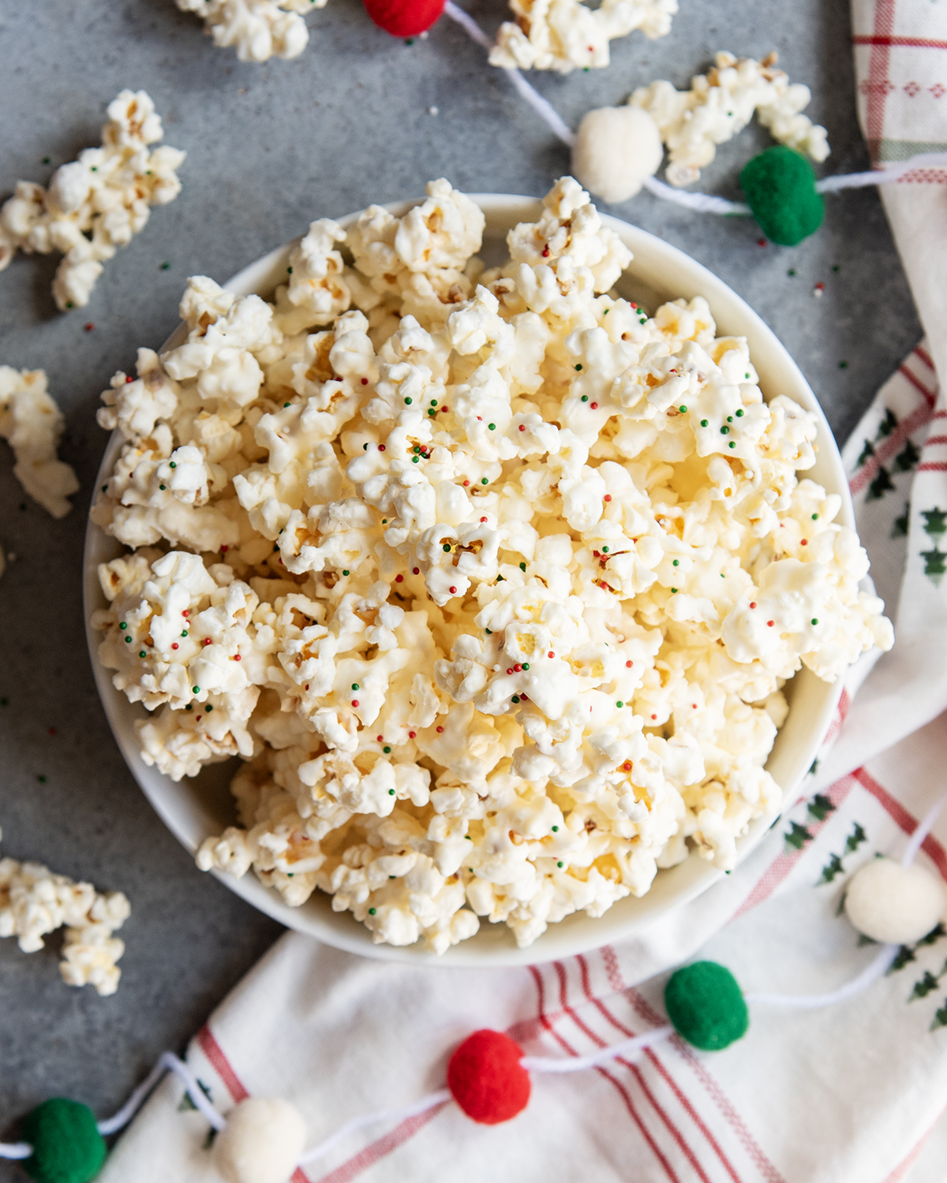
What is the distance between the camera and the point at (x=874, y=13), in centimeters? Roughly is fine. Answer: 47
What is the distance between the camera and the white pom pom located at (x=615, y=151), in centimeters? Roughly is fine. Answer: 46
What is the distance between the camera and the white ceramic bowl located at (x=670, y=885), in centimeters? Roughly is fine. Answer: 43
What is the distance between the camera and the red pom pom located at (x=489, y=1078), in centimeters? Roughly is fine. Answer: 47
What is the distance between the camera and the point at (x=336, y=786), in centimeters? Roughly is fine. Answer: 39
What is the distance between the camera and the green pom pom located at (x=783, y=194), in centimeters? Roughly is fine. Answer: 46
